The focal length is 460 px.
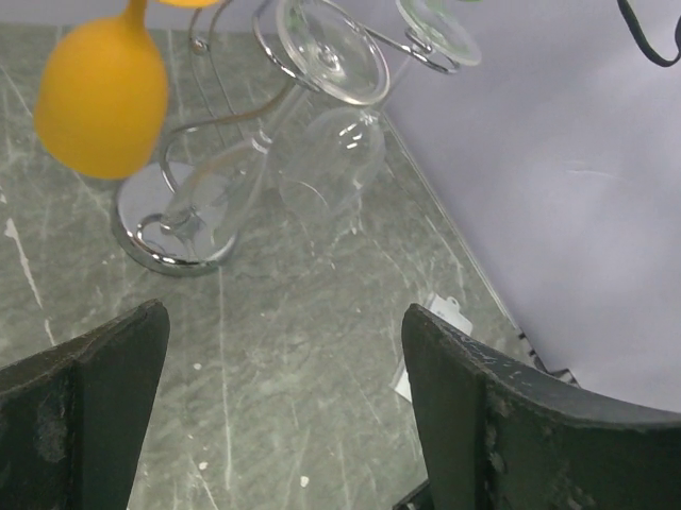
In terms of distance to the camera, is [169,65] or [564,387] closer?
[564,387]

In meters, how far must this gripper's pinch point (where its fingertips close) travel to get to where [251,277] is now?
0.400

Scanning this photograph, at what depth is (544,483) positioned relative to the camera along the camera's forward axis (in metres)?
0.065

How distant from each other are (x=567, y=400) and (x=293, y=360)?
458mm

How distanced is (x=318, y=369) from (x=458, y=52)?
366 mm

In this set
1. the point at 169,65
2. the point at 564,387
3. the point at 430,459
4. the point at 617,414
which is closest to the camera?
the point at 617,414

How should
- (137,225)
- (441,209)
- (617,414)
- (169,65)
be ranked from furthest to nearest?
(441,209) > (169,65) > (137,225) > (617,414)

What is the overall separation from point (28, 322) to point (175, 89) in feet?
1.199

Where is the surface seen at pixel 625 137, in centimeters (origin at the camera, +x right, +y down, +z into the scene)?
(36.4, -15.1, 61.6)

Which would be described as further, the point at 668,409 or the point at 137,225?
the point at 668,409

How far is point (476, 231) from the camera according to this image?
2.655ft

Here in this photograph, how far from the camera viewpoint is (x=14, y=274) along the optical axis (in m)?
0.407

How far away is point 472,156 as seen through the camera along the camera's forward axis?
0.779m

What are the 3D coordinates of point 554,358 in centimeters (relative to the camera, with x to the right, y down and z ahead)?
(34.2, 16.7, 76.2)

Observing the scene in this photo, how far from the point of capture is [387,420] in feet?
1.786

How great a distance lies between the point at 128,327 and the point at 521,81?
0.714m

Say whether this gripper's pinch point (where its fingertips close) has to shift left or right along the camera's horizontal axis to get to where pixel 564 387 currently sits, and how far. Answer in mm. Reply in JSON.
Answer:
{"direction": "right", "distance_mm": 60}

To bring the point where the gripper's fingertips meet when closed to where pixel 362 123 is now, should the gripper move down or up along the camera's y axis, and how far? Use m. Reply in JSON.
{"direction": "up", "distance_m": 0.117}

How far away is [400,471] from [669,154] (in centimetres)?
49.8

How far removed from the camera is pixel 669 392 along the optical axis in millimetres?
653

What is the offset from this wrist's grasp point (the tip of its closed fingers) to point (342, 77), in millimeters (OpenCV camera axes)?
(19, -109, 87)

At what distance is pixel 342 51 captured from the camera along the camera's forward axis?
243 millimetres

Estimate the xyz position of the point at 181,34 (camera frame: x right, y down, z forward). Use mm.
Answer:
(-237, -329, 666)

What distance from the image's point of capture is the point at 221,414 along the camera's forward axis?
1.473ft

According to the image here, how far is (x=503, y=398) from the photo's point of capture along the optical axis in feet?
0.257

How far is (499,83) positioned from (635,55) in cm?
17.7
